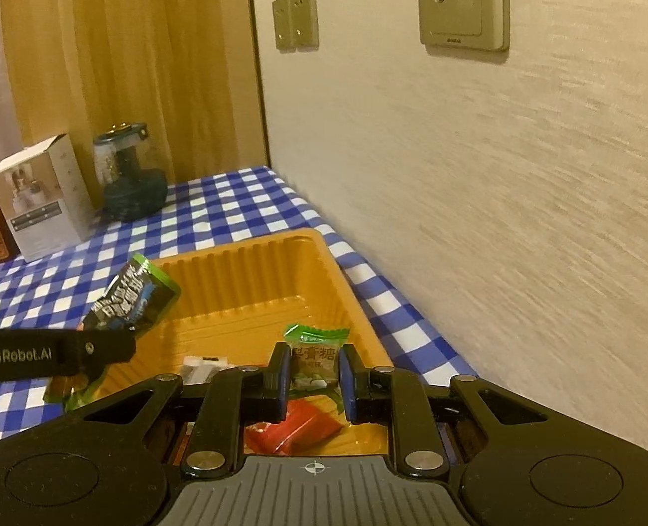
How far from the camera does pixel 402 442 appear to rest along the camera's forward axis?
0.06m

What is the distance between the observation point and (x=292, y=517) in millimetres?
44

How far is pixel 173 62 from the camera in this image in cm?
59.2

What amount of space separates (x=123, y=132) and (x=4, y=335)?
553 mm

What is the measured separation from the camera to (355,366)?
0.11m

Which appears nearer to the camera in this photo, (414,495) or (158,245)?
(414,495)

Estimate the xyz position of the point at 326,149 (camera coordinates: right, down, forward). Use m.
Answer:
(0.004, -0.152, 0.483)

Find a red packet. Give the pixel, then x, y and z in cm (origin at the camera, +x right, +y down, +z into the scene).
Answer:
(296, 432), at (-1.8, 11.4, 23.1)

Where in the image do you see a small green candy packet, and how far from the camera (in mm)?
[316,358], 136 mm

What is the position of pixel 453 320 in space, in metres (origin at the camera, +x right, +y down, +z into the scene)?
(0.115, 0.050, 0.313)

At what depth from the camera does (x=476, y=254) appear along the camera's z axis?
265 millimetres

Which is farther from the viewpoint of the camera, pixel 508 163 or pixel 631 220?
pixel 508 163

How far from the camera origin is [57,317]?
391 mm

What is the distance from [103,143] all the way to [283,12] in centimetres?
35.8

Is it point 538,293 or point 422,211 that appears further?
point 422,211

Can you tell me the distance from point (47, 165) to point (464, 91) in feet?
1.96

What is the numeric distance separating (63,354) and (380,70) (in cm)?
32.6

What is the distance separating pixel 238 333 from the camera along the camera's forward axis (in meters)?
0.36

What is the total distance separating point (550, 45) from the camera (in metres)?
0.15

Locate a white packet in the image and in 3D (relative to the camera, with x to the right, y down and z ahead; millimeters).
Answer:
(201, 368), at (-101, 87, 289)
